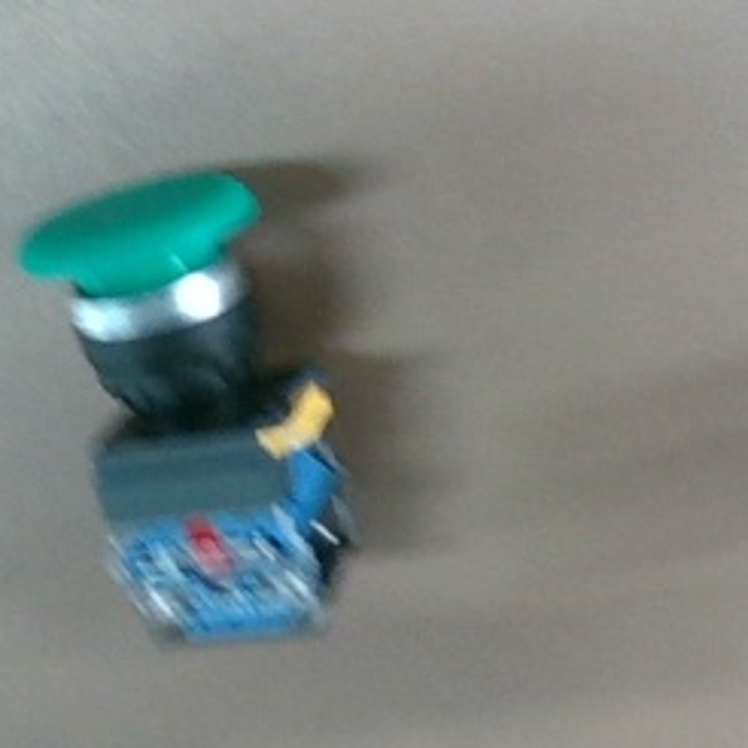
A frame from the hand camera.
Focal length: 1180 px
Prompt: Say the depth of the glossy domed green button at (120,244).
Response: 185 millimeters

